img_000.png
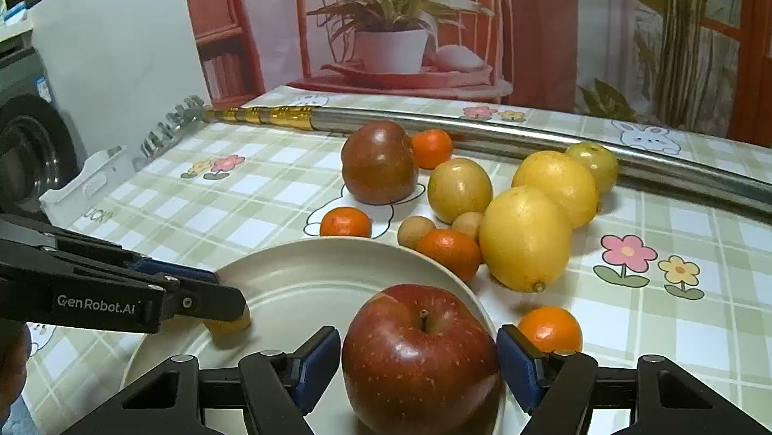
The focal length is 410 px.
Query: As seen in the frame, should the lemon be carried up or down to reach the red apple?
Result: down
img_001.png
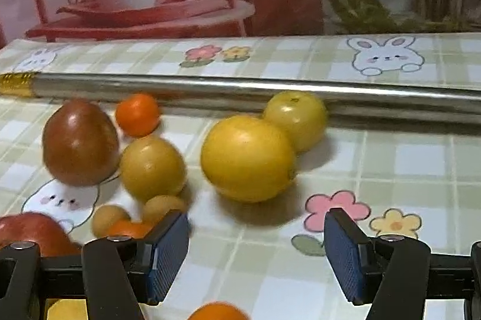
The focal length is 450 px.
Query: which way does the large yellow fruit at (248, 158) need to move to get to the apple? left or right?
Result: left
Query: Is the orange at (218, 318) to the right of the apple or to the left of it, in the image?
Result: right
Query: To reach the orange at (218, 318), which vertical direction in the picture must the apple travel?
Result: down
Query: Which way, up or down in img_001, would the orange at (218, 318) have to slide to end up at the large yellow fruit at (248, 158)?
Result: up
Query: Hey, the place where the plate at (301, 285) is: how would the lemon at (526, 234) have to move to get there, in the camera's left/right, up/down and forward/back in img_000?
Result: left 13.0 centimeters, down 3.2 centimeters and forward 3.3 centimeters
